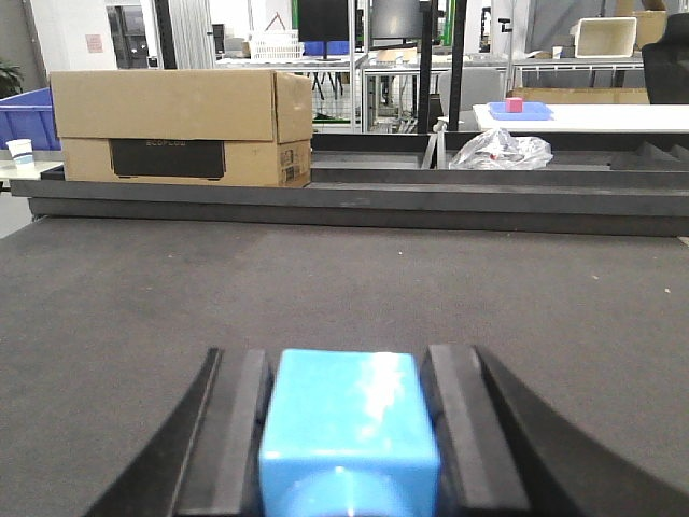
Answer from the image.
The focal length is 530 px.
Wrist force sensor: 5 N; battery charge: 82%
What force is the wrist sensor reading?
5 N

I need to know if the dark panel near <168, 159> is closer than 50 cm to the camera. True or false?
false

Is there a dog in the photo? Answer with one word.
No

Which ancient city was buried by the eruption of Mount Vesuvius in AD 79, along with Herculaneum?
Pompeii

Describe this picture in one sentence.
A gripper's dark jaws are around a glossy bright blue object above a dark, flat surface, with cardboard boxes and workshop tables in the background.

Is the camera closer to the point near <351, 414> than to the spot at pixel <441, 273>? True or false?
true

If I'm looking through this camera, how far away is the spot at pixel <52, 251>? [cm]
96.0 cm

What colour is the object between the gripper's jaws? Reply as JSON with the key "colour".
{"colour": "bright blue"}

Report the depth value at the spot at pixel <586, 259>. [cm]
86.6 cm

